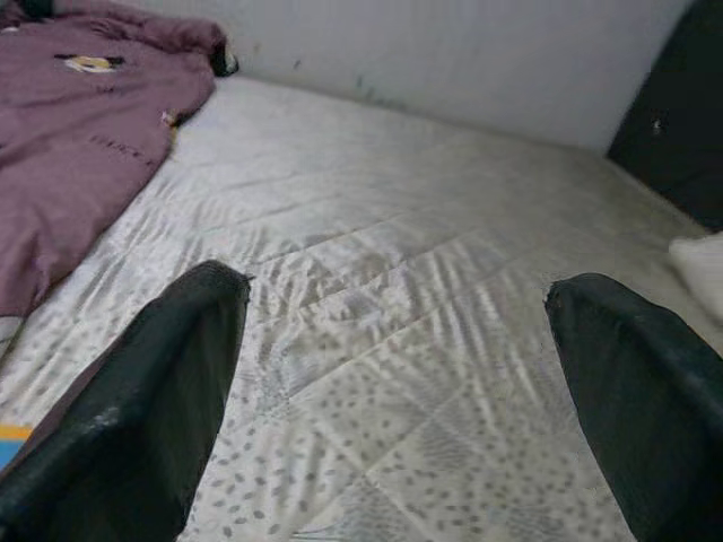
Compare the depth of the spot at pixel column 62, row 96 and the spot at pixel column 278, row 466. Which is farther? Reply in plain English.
The spot at pixel column 62, row 96 is farther.
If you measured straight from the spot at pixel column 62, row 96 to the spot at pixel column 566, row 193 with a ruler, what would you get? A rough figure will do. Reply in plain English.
My estimate is 1.07 metres.
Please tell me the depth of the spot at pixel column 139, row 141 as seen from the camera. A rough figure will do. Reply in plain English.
Somewhere near 0.73 metres.
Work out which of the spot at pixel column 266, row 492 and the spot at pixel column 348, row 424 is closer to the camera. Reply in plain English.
The spot at pixel column 266, row 492 is closer.
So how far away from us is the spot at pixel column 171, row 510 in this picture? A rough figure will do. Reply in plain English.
About 0.07 metres.
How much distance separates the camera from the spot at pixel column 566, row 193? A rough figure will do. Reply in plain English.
1.10 metres.
